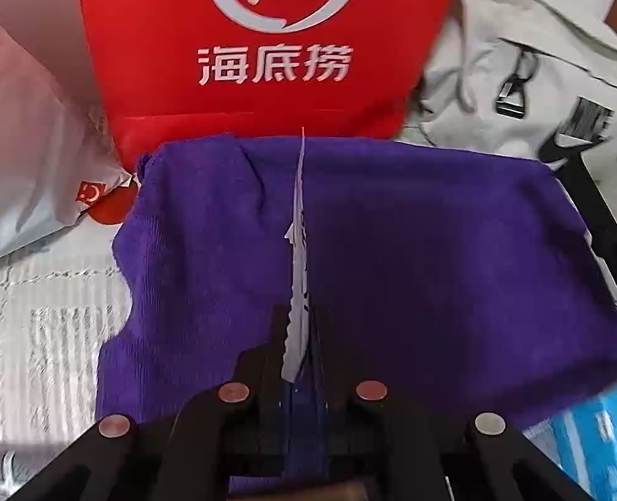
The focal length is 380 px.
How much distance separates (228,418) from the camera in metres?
0.07

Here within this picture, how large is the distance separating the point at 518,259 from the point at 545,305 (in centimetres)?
4.5

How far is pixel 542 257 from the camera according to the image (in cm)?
28.5

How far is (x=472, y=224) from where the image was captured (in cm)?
29.1

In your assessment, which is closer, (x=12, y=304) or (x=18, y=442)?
(x=18, y=442)

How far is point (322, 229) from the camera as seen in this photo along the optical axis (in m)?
0.26

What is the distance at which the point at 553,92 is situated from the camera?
268mm

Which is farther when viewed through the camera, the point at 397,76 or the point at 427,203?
the point at 427,203

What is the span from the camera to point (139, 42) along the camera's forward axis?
0.18 metres

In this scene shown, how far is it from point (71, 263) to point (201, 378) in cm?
12.1

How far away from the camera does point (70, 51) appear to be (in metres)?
0.21

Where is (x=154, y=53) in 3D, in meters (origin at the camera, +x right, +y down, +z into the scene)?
(-0.089, -0.113, 0.187)

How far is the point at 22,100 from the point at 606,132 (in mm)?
513

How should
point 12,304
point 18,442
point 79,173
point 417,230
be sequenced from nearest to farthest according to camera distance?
point 18,442 → point 12,304 → point 79,173 → point 417,230

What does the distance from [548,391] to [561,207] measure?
0.526 feet

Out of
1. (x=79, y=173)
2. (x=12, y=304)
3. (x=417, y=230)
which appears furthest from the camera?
(x=417, y=230)

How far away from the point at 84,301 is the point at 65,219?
0.191 ft

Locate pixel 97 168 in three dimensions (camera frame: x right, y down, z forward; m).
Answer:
(-0.157, -0.059, 0.249)

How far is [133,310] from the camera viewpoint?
0.18 metres

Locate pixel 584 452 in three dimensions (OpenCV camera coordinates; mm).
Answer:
(181, 137, 175)

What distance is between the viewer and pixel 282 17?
0.19 m

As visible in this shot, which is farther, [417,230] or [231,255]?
[417,230]

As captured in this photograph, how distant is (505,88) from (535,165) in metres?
0.08
